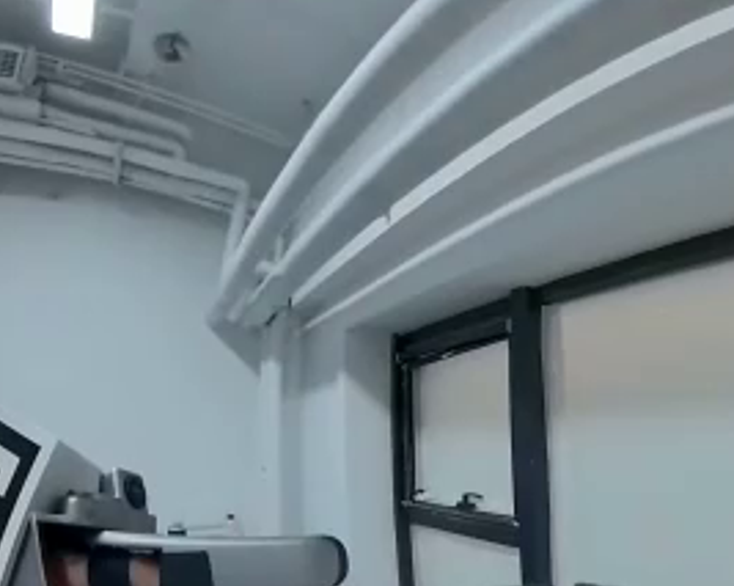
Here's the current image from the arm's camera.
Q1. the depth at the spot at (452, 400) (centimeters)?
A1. 172.4

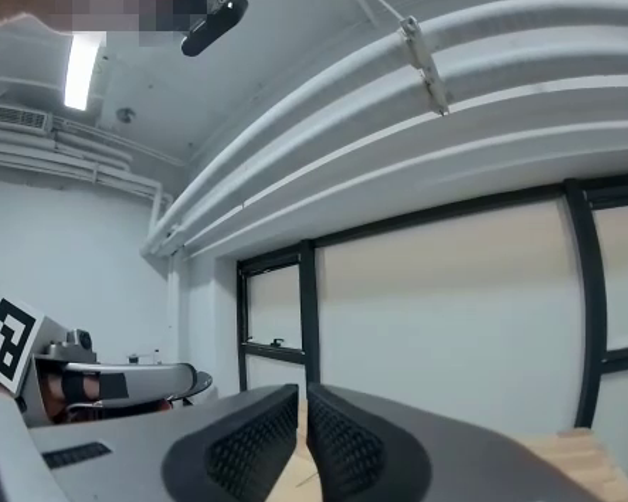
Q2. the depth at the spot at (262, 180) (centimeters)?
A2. 114.8

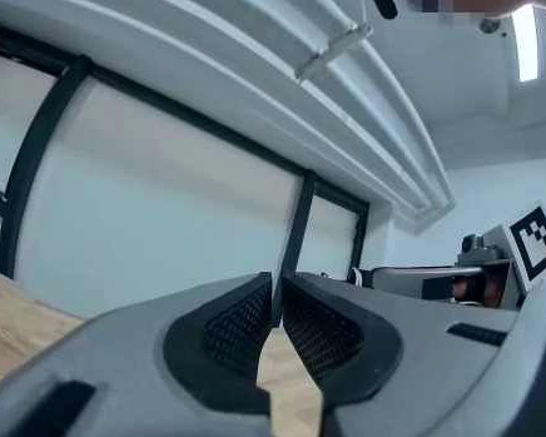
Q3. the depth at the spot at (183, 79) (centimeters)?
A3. 65.9

